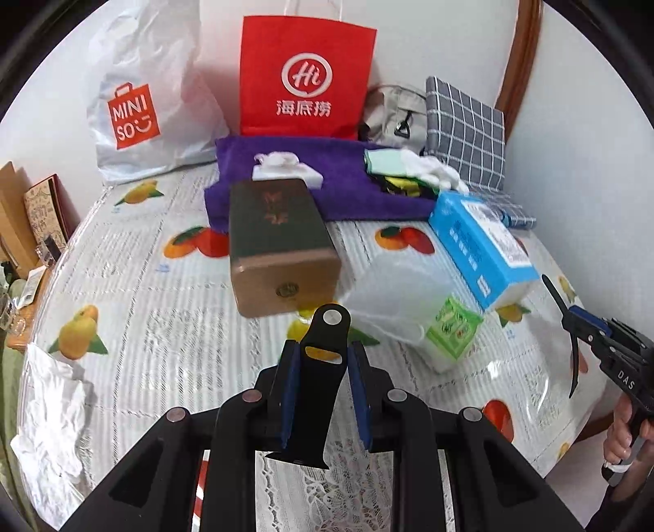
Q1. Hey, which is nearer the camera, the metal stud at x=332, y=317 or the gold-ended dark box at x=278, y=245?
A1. the metal stud

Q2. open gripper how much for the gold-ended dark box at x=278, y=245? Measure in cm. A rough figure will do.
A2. 8 centimetres

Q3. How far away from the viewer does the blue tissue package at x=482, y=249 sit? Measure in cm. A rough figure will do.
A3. 24 centimetres

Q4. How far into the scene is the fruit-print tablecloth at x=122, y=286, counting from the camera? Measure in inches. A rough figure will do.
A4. 8 inches

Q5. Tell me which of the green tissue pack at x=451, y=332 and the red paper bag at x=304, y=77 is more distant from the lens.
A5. the red paper bag

